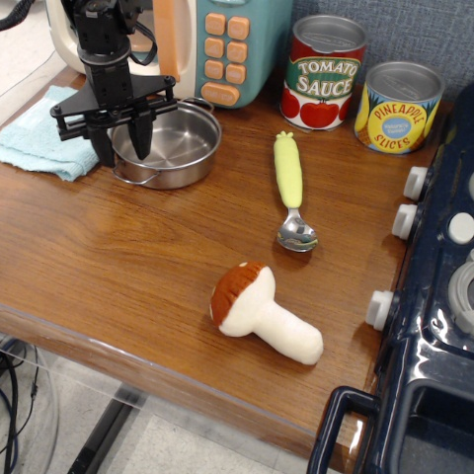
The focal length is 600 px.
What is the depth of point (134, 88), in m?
0.483
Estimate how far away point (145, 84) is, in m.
0.485
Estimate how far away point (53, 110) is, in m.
0.474
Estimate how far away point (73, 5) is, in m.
0.427
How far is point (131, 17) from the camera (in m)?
0.428
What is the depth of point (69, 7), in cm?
42.0
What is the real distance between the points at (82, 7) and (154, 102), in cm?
10.5
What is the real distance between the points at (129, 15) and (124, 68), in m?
0.041
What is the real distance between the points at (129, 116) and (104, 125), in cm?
2.3
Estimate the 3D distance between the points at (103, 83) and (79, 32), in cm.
4.3
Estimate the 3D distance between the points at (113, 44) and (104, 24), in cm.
1.7
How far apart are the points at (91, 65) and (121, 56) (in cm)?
2.3
